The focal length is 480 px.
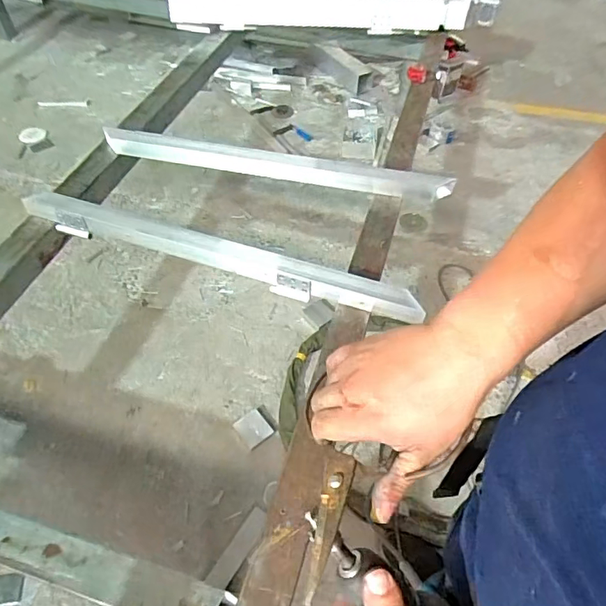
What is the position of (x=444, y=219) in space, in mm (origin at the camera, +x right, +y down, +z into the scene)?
(606, -359, 2040)

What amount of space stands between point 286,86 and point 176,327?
1695 millimetres

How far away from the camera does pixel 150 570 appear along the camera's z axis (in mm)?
826

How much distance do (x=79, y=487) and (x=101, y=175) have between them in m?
0.874

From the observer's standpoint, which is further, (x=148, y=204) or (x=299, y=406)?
(x=148, y=204)

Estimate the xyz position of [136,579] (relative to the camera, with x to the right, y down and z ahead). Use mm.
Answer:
(-286, 474, 818)

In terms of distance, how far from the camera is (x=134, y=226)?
1.166 metres

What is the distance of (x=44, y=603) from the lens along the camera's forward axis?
42.94 inches

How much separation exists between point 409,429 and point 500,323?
94 millimetres

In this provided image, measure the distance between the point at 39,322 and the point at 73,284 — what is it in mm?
179

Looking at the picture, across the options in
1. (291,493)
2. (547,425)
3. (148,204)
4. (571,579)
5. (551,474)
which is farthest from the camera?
(148,204)

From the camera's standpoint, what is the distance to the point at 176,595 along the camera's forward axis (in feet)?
2.629

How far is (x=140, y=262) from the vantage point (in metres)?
1.757

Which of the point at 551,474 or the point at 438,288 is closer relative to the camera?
the point at 551,474

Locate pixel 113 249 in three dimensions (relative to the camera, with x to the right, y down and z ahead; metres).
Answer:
(-0.698, -0.199, 1.756)

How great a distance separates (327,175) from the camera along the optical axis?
4.432ft

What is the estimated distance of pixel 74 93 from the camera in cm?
241.1

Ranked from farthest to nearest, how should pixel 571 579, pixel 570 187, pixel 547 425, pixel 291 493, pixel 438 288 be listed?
pixel 438 288
pixel 291 493
pixel 570 187
pixel 547 425
pixel 571 579

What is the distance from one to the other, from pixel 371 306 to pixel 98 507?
0.866 meters

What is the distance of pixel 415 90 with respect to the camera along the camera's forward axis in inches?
69.51

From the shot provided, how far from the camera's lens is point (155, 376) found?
1470 mm

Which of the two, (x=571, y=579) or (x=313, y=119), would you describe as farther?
(x=313, y=119)

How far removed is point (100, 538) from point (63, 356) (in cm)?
59.4
